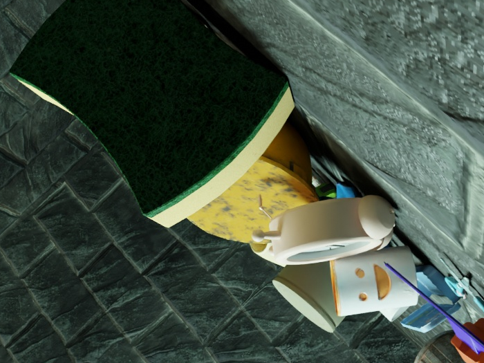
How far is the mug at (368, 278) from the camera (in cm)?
83.6
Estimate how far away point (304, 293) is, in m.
0.96
